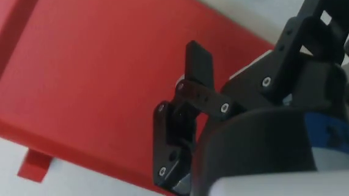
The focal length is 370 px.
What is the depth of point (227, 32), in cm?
36.2
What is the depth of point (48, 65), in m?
0.38
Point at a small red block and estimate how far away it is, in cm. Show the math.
Location: (34, 165)
Endpoints: (29, 179), (40, 153)
Span in the image = √((40 - 29)² + (179 - 153)²) = 28 px
Actual span ≈ 3.3 cm
Depth = focal length × actual span / span in the image = 370 × 3.3 / 28 = 43.6 cm
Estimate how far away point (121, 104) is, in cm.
41.1
